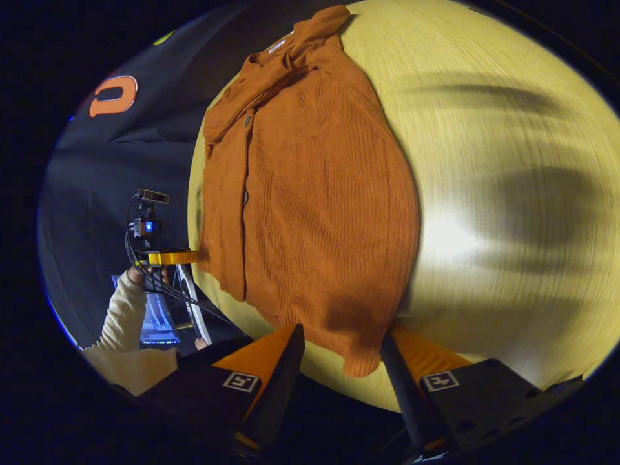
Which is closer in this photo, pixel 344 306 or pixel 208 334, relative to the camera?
pixel 344 306

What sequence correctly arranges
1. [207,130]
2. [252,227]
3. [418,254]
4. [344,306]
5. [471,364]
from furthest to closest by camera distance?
[207,130] → [252,227] → [344,306] → [418,254] → [471,364]

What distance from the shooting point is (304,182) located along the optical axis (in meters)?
0.19

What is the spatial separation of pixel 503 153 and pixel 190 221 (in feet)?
2.64

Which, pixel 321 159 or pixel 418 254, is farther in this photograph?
pixel 321 159

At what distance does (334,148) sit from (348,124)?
1.01 inches

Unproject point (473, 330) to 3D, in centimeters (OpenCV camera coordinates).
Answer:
(10.8, 7.8, 9.3)

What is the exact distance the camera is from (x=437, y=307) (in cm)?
11.4

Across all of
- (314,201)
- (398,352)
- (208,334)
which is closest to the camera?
(398,352)

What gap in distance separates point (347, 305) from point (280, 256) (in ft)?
0.32

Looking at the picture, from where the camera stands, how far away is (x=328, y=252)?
0.17 m

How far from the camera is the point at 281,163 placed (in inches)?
8.32

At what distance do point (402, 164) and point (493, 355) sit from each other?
17.3cm

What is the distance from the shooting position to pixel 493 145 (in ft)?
0.26

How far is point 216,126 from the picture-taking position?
1.118ft

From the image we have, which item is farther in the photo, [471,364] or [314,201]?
[314,201]

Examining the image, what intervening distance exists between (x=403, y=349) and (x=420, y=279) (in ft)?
0.19

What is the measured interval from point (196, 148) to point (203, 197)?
0.34 meters

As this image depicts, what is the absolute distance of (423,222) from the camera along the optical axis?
121 mm

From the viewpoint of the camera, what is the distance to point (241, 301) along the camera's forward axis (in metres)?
0.32

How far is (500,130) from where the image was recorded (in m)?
0.07

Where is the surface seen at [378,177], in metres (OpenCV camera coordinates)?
(0.047, -0.044, 0.135)

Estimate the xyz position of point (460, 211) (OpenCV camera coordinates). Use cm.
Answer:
(9.1, -1.6, 10.2)
